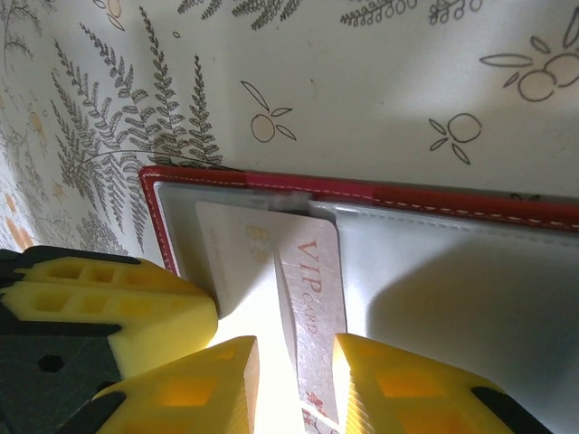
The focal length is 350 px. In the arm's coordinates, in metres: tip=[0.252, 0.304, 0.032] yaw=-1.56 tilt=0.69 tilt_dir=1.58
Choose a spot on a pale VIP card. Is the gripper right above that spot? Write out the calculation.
Pale VIP card: pixel (298, 244)
Where the gripper would land: (329, 319)
Error right in the image ≈ -0.010 m
Error up in the image ≈ 0.022 m
Image right, in the arm's axes = (cos(yaw), sin(yaw)) = (cos(-1.56), sin(-1.56)) = (0.011, -1.000)
Image up, in the arm's axes = (-sin(yaw), cos(yaw)) = (1.000, 0.011)
Move = error right × image right + error up × image up = -0.010 × (0.011, -1.000) + 0.022 × (1.000, 0.011) = (0.022, 0.010) m
Goal = tip + move = (0.252, 0.304) + (0.022, 0.010) = (0.274, 0.314) m
Length of the move = √(0.022² + 0.010²) = 0.024 m
Lined up (within 0.02 m)? 0.024 ≥ 0.02, so no
